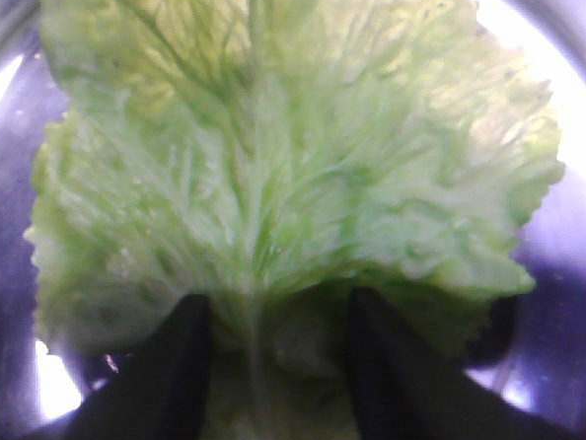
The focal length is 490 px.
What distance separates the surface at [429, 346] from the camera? 4 in
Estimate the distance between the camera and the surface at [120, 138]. 4 in
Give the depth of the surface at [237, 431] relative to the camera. 4 in
